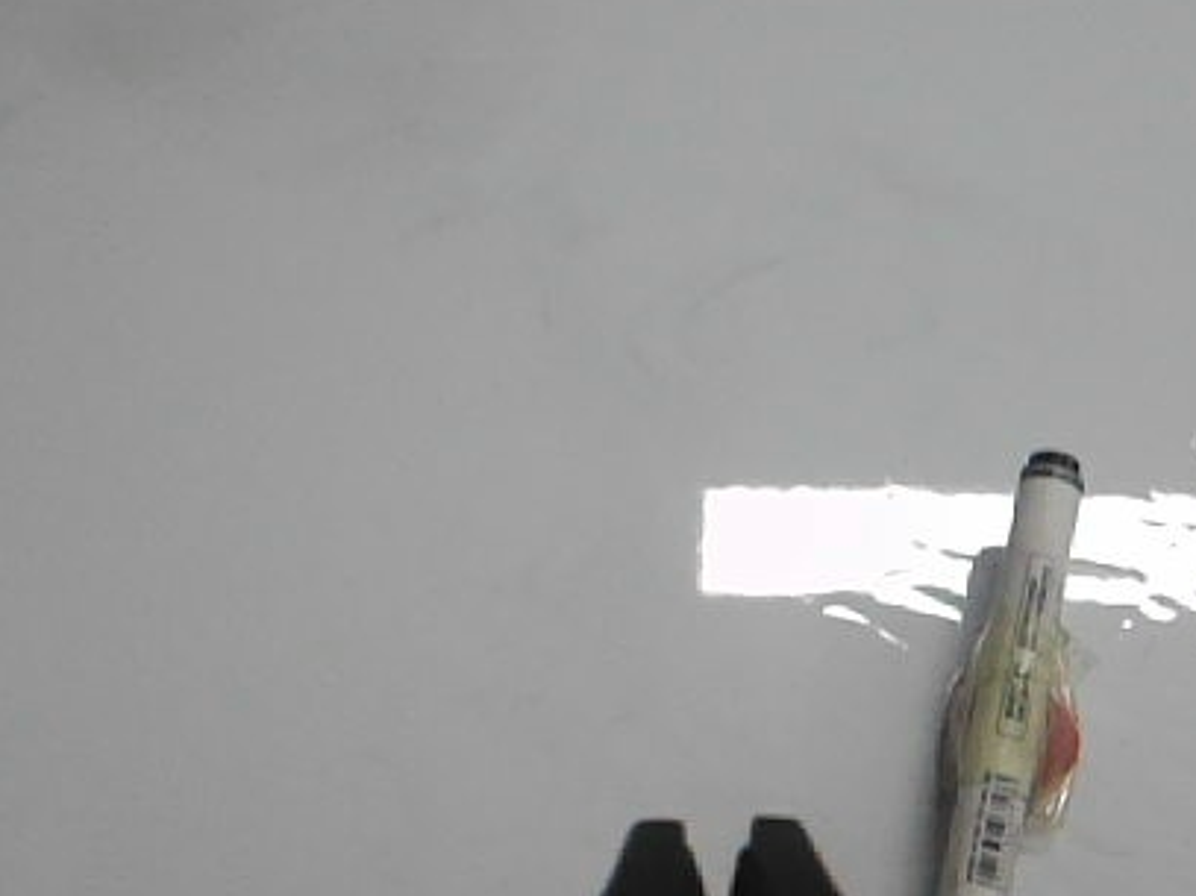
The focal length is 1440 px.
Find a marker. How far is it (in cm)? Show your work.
Pixel: (997, 732)
Endpoints: (953, 738), (1040, 754)
Apparent size = sqrt((1040 - 953)**2 + (754 - 738)**2) = 88 px
Physical size ~ 1.9 cm
Distance from the camera = focal length * physical size / apparent size = 1440 * 1.9 / 88 = 31.1 cm
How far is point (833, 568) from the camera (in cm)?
35.8
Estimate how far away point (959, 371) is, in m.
0.388
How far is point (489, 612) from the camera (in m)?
0.344
